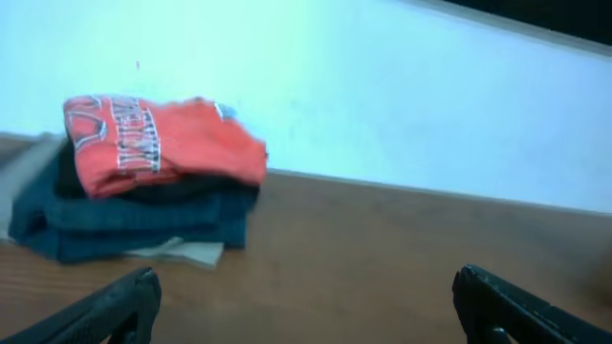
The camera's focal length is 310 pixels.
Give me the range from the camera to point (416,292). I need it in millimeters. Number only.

412

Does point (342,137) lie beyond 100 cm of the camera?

no

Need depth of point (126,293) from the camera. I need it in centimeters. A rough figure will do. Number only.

8

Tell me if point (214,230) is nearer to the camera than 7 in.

no

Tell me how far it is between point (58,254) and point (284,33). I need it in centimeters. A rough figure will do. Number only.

45

